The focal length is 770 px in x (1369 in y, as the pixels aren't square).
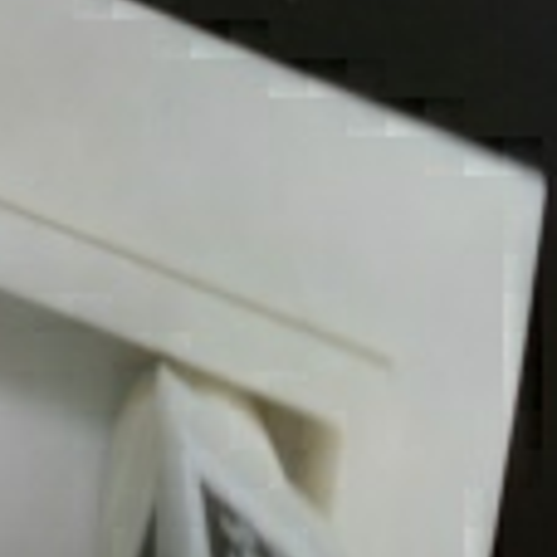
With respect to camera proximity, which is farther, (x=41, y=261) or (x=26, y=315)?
(x=26, y=315)

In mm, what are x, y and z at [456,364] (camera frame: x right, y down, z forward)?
(28, 8, 126)

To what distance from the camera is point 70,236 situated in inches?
4.47

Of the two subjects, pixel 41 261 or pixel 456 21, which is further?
pixel 456 21

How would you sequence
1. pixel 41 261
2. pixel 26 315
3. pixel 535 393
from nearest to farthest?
pixel 41 261, pixel 26 315, pixel 535 393

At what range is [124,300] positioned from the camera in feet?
0.379

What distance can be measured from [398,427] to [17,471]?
0.069 m

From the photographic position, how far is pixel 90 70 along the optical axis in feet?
0.368

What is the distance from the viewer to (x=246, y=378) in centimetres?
12.0

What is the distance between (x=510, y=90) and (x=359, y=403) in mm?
54

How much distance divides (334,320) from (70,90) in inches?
1.77

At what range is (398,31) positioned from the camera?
0.491ft

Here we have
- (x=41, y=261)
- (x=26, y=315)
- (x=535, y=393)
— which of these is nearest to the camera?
(x=41, y=261)

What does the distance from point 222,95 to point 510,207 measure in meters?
0.047

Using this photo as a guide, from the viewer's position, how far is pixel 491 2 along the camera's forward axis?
0.500ft

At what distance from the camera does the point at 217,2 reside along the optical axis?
0.143 metres

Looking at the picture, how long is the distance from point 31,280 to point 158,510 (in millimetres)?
38

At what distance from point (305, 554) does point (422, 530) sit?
0.030 m

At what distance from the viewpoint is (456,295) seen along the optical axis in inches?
4.93

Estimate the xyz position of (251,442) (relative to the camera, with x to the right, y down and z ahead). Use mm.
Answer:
(-4, 15, 123)

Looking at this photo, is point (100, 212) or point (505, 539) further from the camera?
point (505, 539)

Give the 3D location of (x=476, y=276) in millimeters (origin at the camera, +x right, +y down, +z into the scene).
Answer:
(31, 0, 126)

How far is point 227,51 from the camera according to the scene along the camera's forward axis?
11.6 centimetres
